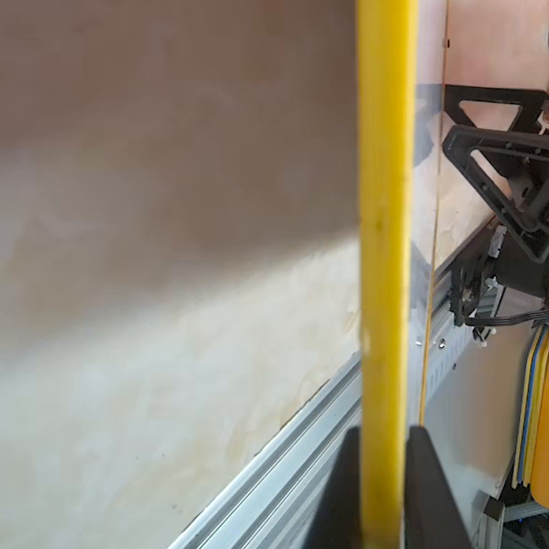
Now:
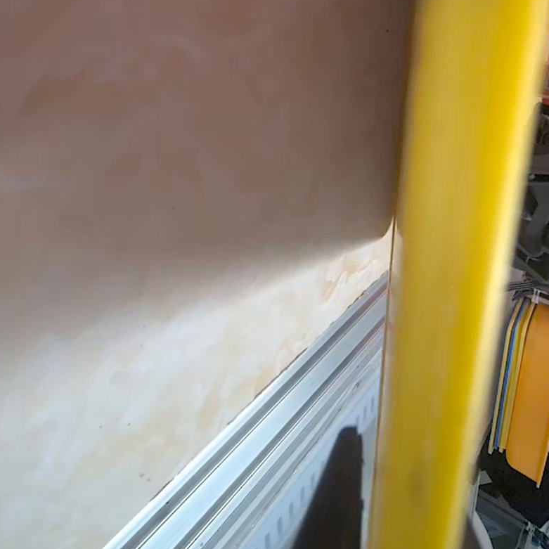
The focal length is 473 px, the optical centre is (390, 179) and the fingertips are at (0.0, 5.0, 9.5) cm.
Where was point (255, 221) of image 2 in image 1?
[280, 251]
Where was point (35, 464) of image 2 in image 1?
[78, 494]
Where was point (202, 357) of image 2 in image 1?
[231, 389]
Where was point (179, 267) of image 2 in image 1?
[211, 301]
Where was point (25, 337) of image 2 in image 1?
[72, 370]
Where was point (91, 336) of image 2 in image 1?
[131, 369]
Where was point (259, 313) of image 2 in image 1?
[284, 344]
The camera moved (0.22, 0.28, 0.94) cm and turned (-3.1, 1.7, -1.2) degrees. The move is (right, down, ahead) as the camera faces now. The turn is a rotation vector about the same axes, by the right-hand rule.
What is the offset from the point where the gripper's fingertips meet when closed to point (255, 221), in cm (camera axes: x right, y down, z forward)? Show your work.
In image 1: (280, 251)
Lens distortion: small, but non-square pixels can throw off triangulation
Depth ≈ 21.9 cm
Right of the camera ≈ -6.3 cm
Down from the camera ≈ 1.8 cm
Offset = (right, down, depth) - fingertips = (-6.3, 1.8, 21.9) - (0.0, 5.0, 9.5) = (-6.3, -3.2, 12.4) cm
Is that point where the fingertips would close? no
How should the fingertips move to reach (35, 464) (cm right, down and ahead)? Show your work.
In image 1: (78, 494)
Lens distortion: small
Without the rotation = (78, 494) rotated by (3.1, -1.7, 1.2) degrees = (62, 458)
Parallax in x = 62 - 35 = 27 px
Pixels from centre = 62 - 390 = -328 px
Depth = (focal length * move right - pixels from centre * move ahead) / parallax = (473 * 0.22 - (-328) * 0.94) / 27 = (104.06 - (-308.32)) / 27 = 412.38 / 27 = 15.3 cm
Right of the camera ≈ -11.5 cm
Down from the camera ≈ 8.7 cm
Offset = (right, down, depth) - fingertips = (-11.5, 8.7, 15.3) - (0.0, 5.0, 9.5) = (-11.5, 3.7, 5.8) cm
Is that point where the fingertips would close? no
